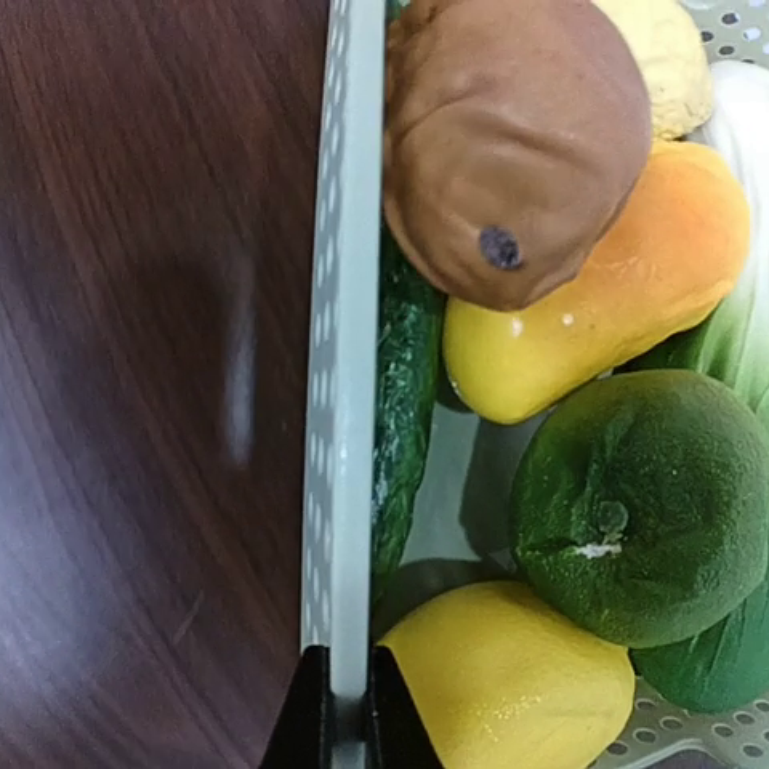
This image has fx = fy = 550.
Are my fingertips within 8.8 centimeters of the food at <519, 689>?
Yes.

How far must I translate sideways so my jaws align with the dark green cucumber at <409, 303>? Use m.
0.012 meters right.

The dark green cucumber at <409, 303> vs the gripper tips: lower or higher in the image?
Higher.

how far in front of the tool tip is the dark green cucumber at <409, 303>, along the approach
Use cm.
Approx. 5.5 centimeters.

